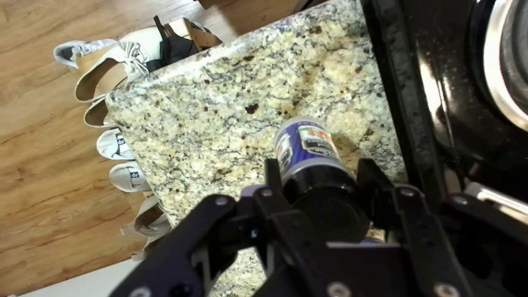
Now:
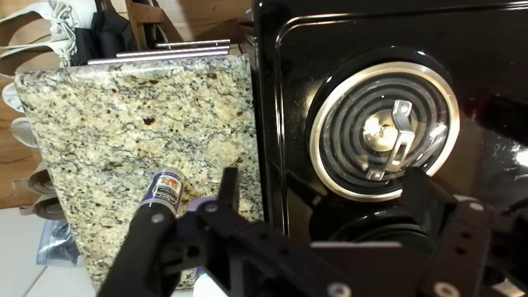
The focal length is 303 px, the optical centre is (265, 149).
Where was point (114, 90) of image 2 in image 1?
[206, 81]
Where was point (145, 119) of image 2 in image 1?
[247, 108]
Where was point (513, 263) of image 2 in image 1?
on the gripper
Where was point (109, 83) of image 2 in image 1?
[200, 74]
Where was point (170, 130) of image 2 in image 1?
[278, 113]
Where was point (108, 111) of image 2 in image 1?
[205, 108]
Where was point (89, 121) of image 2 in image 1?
[188, 126]
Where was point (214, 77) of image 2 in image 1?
[319, 31]
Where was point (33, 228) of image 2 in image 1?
hidden
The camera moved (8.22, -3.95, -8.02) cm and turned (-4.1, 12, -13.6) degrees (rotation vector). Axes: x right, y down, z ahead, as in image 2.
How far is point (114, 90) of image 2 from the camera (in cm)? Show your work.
Match in image 1: (206, 81)
Lens distortion: small
With the camera's turn undone = (206, 81) rotated by (4.1, -12, 13.6) degrees = (157, 32)
Shift in y = 32 - 90 = -58 px
Pixels from centre = 32 - 149 = -117 px
Depth = (focal length · move down - pixels from centre · move ahead) / shift = (303 · (-3.95) - (-117) · (-8.02)) / (-58) = (-1196.85 - 938.34) / (-58) = -2135.19 / (-58) = 36.8 cm
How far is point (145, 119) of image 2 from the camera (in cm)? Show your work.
Match in image 1: (247, 108)
Lens distortion: small
With the camera's turn undone = (247, 108) rotated by (4.1, -12, 13.6) degrees = (195, 73)
Shift in x = 195 - 145 = 50 px
Pixels from centre = 195 - 265 = -70 px
Depth = (focal length · move right - pixels from centre · move ahead) / shift = (303 · 8.22 - (-70) · (-8.02)) / 50 = (2490.66 - 561.4) / 50 = 1929.26 / 50 = 38.6 cm
